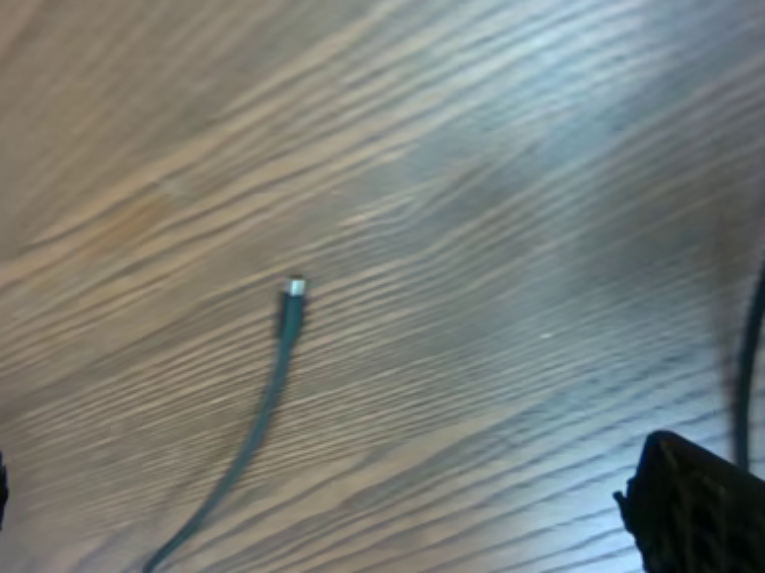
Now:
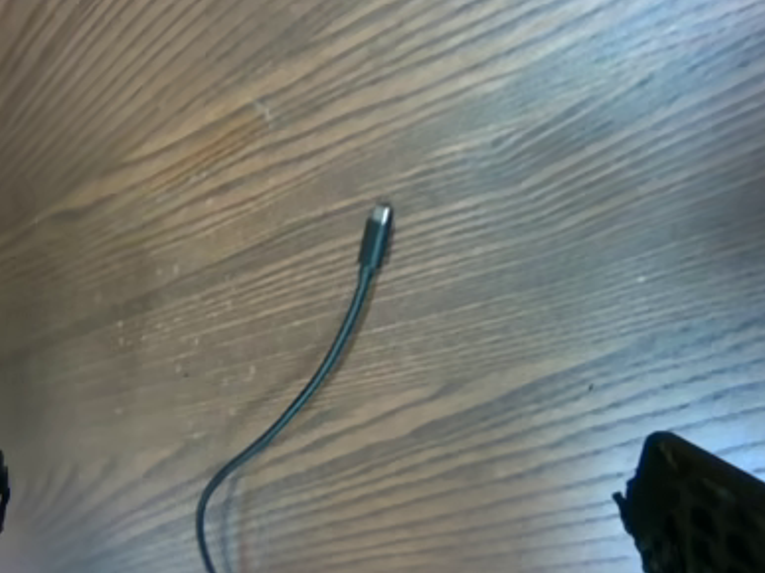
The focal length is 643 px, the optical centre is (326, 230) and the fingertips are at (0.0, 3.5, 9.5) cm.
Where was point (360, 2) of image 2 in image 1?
[259, 80]
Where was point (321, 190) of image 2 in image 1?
[233, 265]
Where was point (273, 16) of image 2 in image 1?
[174, 95]
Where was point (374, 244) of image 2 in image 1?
[287, 316]
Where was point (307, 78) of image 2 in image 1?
[212, 154]
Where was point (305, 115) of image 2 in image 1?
[212, 190]
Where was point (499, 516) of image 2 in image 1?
out of view
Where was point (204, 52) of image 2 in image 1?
[107, 132]
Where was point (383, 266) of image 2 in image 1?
[300, 338]
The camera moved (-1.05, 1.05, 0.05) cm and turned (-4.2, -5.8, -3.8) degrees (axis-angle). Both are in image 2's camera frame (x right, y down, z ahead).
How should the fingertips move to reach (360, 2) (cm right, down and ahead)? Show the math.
Same point in image 1: (259, 80)
Lens distortion: small
Without the rotation = (259, 80) rotated by (4.2, 5.8, 3.8) degrees = (335, 28)
Parallax in y = 28 - 2 = 26 px
Pixels from centre = 28 - 230 = -202 px
Depth = (focal length · move down - pixels from centre · move ahead) / parallax = (643 · 1.05 - (-202) · 0.05) / 26 = (675.15 - (-10.1)) / 26 = 685.25 / 26 = 26.4 cm
Right of the camera = (x - centre x) · depth / focal length = (360 - 326) · 26.4 / 643 = 1.4 cm
Down from the camera = (y - centre y) · depth / focal length = (2 - 230) · 26.4 / 643 = -9.4 cm
Offset = (right, down, depth) - fingertips = (1.4, -9.4, 26.4) - (0.0, 3.5, 9.5) = (1.4, -12.9, 16.9) cm
Is that point where the fingertips would close? no
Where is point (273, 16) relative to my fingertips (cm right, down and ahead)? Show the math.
Same point in image 1: (174, 95)
Lens distortion: small
Without the rotation = (174, 95) rotated by (4.2, 5.8, 3.8) degrees = (250, 40)
Parallax in y = 40 - 16 = 24 px
Pixels from centre = 40 - 230 = -190 px
Depth = (focal length · move down - pixels from centre · move ahead) / parallax = (643 · 1.05 - (-190) · 0.05) / 24 = (675.15 - (-9.5)) / 24 = 684.65 / 24 = 28.5 cm
Right of the camera = (x - centre x) · depth / focal length = (273 - 326) · 28.5 / 643 = -2.3 cm
Down from the camera = (y - centre y) · depth / focal length = (16 - 230) · 28.5 / 643 = -9.5 cm
Offset = (right, down, depth) - fingertips = (-2.3, -9.5, 28.5) - (0.0, 3.5, 9.5) = (-2.3, -13.0, 19.0) cm
Is that point where the fingertips would close? no
